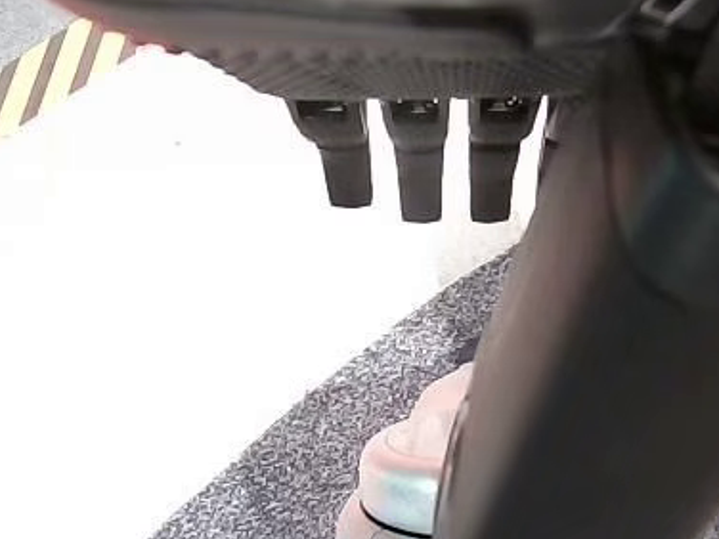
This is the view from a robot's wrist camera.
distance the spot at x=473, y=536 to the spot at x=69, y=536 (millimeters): 567
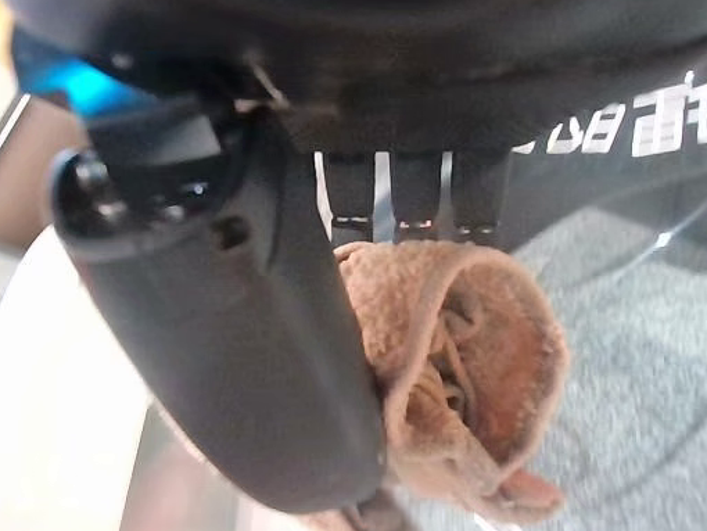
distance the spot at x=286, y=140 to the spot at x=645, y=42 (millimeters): 49
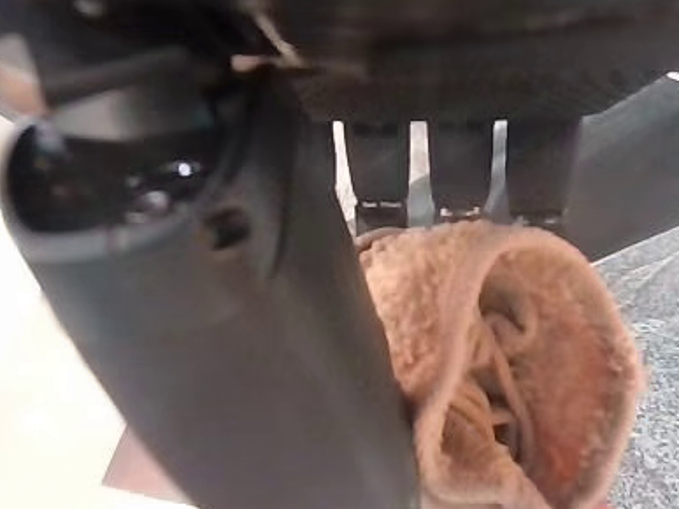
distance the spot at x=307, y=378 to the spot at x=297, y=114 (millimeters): 31
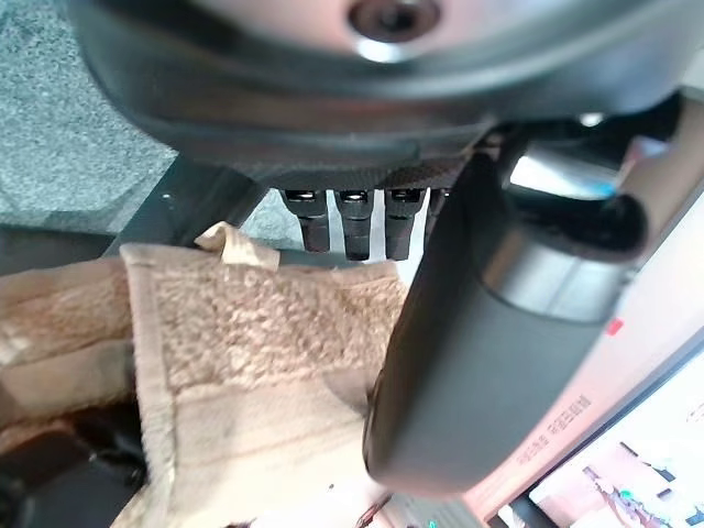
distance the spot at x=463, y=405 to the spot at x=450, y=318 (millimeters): 22
